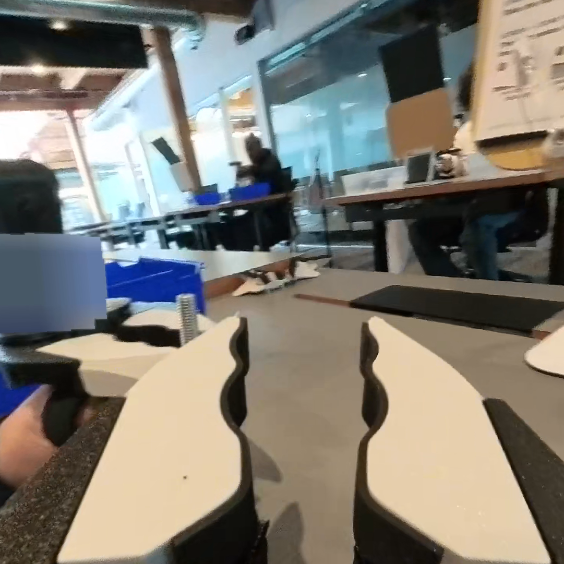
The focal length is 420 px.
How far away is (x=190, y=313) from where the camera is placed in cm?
17.6

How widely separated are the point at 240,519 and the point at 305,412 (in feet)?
0.84

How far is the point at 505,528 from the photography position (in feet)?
0.19

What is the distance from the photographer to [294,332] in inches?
19.92

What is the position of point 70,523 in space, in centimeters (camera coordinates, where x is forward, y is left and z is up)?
(6.2, 3.3, -3.9)

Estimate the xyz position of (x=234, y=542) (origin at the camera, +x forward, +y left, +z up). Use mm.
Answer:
(65, 8, -45)

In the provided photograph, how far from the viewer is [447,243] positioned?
239.7 cm

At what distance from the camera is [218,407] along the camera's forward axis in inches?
3.40

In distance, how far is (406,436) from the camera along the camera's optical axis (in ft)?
0.25

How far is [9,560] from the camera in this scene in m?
0.06

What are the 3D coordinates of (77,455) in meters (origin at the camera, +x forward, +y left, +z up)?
(0.075, 0.038, -0.033)

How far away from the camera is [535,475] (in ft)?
0.22

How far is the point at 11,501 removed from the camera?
0.219 feet
